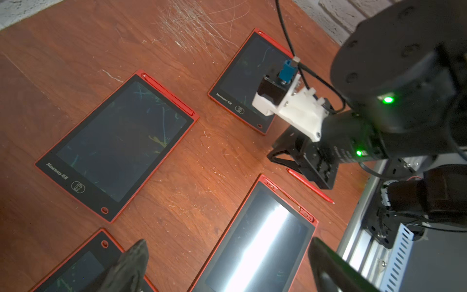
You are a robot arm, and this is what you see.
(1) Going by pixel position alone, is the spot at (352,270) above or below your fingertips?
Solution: below
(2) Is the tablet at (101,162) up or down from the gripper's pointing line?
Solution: down
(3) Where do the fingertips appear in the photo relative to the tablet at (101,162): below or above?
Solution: below
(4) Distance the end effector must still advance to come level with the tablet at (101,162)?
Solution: approximately 17 cm
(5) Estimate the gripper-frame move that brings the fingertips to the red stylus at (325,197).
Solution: 19 cm right, 14 cm down, 19 cm forward
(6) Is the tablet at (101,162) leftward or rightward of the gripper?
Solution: left
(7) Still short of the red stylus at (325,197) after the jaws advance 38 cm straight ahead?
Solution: no
